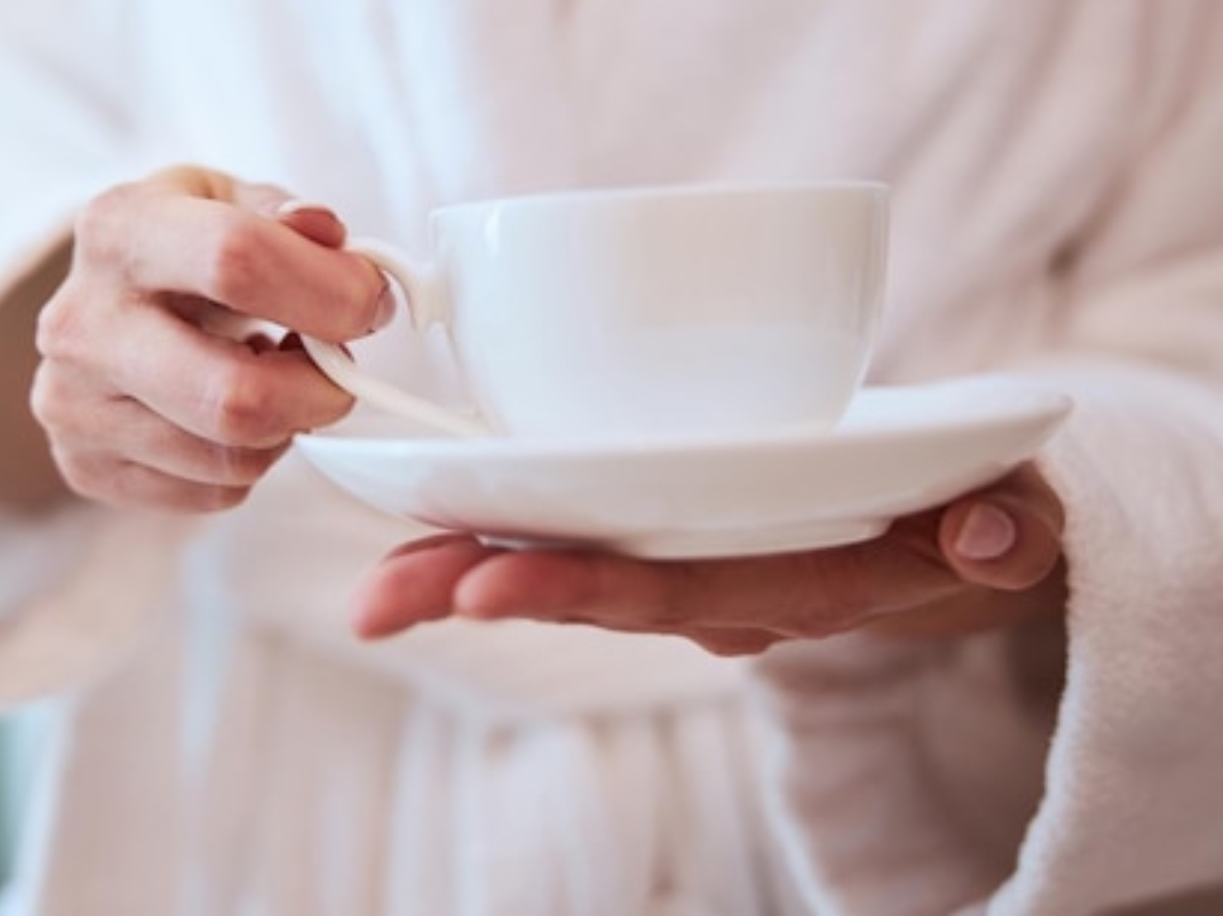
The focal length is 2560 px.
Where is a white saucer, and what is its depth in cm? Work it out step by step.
Location: (703, 477)
Edges: (328, 477), (1054, 429)
Apparent size = √((1054 − 328)² + (477 − 429)²) = 728 px
Actual size ≈ 13.8 cm
Depth = focal length × actual size / apparent size = 2560 × 13.8 / 728 = 48.5 cm
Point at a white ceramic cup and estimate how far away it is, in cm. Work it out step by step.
Location: (644, 307)
Edges: (305, 343), (882, 289)
Apparent size = √((882 − 305)² + (343 − 289)²) = 580 px
Actual size ≈ 12.3 cm
Depth = focal length × actual size / apparent size = 2560 × 12.3 / 580 = 54.3 cm
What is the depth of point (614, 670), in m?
0.729
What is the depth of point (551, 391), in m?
0.554
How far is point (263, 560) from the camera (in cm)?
77.3
